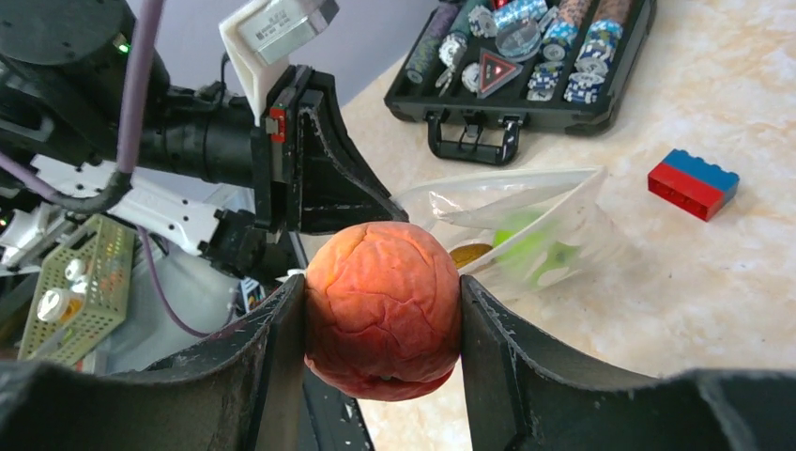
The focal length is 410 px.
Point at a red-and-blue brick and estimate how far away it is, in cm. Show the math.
Pixel: (694, 182)
Edge pixels: (679, 207), (703, 160)
Size in the image = sqrt((703 - 679)**2 + (207 - 160)**2) = 53 px
Physical size ~ 5.0 cm
Distance from the camera = focal length * physical size / size in the image = 410 * 5.0 / 53 = 38.7 cm
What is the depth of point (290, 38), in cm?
19.7
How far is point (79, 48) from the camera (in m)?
0.183
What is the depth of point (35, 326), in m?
0.835
